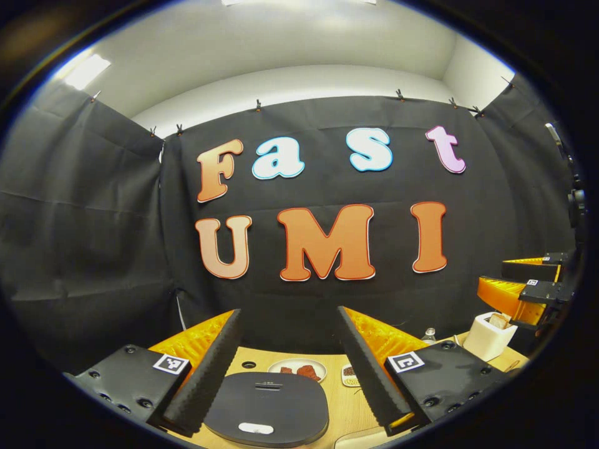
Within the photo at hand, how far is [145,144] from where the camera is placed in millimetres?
809

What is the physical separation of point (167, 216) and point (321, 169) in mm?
859

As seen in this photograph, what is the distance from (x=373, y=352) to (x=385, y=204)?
72.0 centimetres

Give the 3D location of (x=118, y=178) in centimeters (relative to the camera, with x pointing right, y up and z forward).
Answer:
(-84.7, 25.6, 62.9)

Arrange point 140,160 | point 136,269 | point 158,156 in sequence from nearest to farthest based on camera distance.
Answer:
point 136,269 < point 140,160 < point 158,156

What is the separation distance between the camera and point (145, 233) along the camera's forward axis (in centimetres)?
79.2

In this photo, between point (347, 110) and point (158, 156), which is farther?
point (158, 156)

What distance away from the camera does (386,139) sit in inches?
29.49

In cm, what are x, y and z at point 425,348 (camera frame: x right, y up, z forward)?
(6.3, -6.8, 6.5)

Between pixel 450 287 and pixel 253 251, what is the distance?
2.837 feet

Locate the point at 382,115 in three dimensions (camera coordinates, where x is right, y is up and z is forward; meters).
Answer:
(0.406, 0.595, 0.765)

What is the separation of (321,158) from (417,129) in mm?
514

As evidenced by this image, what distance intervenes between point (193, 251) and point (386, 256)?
3.024 ft

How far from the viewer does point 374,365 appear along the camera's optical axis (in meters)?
0.064

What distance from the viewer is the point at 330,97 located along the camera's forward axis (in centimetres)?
83.4

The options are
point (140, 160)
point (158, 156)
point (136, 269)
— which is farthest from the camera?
point (158, 156)

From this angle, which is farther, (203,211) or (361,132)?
(203,211)

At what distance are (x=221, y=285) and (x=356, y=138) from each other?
97.7cm

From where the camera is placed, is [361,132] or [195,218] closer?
[361,132]

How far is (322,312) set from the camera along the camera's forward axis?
2.377 feet

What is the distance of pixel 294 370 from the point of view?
53.9 centimetres

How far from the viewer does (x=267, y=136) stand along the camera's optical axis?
870 mm

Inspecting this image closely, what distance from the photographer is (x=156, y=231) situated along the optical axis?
2.885 feet
